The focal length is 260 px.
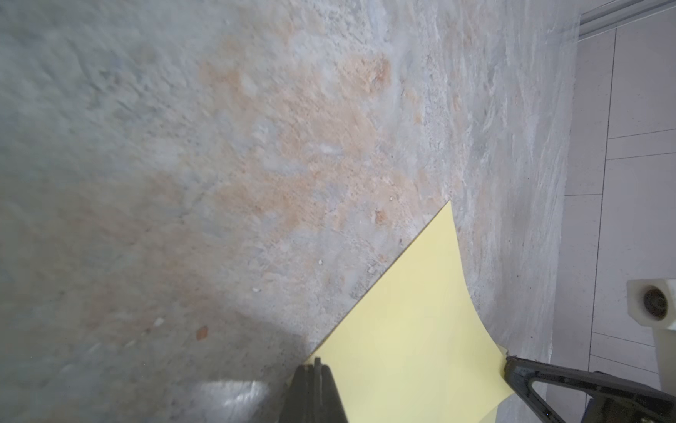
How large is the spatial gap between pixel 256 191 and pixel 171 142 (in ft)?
0.080

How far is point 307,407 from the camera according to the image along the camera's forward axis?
0.228ft

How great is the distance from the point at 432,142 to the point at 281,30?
0.325 feet

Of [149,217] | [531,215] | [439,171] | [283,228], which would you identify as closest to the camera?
[149,217]

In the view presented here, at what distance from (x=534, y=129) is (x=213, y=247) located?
354mm

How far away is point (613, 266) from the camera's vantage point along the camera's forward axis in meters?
0.489

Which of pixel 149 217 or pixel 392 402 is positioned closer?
pixel 149 217

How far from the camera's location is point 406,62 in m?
0.130

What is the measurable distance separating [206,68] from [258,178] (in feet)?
0.095

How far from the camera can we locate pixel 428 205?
147mm

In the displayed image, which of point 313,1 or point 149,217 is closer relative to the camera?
point 149,217

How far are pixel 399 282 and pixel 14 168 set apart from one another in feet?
0.425

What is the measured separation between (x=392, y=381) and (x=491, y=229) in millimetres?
154

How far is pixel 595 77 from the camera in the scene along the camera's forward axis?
55.5cm

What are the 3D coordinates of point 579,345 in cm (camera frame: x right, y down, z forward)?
(43.7, 23.0, 49.8)

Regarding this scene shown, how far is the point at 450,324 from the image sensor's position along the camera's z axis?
168 millimetres

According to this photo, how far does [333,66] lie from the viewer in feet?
0.314

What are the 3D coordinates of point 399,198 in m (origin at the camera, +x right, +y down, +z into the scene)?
(0.029, -0.005, 0.128)

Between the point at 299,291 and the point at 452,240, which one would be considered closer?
the point at 299,291

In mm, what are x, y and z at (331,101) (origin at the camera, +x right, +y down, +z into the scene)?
(-3, -37, 95)

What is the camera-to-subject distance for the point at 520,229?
0.921 feet

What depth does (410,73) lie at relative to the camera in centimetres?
13.3

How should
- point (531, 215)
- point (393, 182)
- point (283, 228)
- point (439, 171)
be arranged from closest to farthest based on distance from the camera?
point (283, 228) < point (393, 182) < point (439, 171) < point (531, 215)
